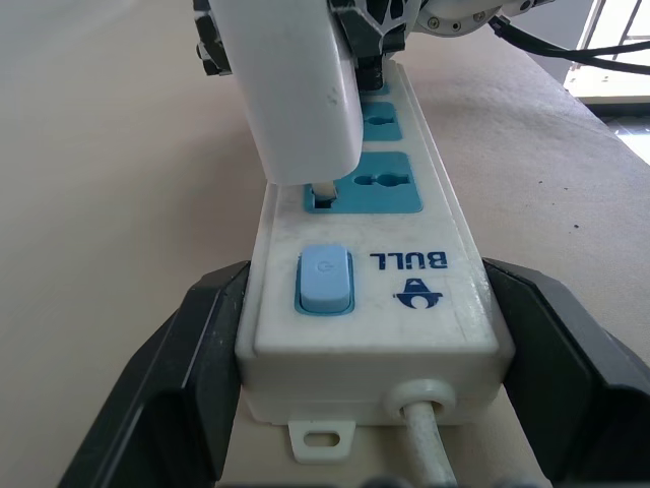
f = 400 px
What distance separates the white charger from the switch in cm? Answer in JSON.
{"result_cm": 4.0}
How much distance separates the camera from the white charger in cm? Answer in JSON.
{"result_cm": 8.3}
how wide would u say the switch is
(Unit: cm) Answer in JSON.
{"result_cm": 1.2}
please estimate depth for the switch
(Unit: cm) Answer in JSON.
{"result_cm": 8.7}
